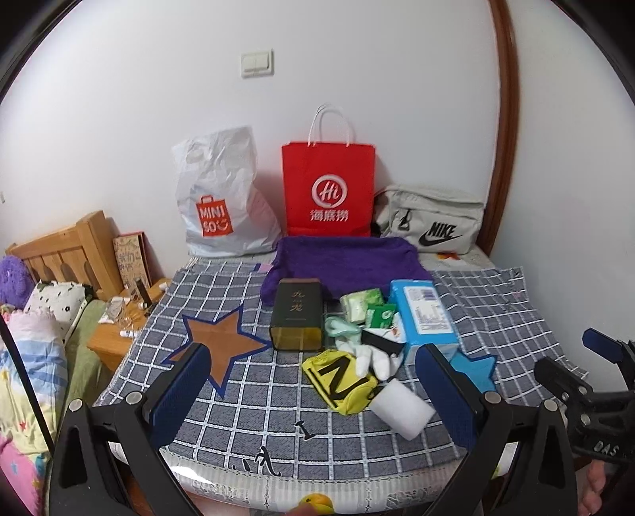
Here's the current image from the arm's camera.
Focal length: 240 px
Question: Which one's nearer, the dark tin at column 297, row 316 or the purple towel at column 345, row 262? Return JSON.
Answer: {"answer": "dark tin"}

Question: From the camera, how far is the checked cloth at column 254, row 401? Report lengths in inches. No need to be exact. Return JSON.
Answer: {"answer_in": 12}

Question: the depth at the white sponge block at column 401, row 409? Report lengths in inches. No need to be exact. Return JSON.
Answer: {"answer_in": 10}

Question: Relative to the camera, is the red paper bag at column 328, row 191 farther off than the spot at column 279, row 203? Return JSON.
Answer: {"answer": false}

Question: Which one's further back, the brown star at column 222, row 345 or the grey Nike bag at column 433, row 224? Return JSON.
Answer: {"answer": "grey Nike bag"}

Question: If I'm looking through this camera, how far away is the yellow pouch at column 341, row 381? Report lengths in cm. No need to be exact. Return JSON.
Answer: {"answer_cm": 32}

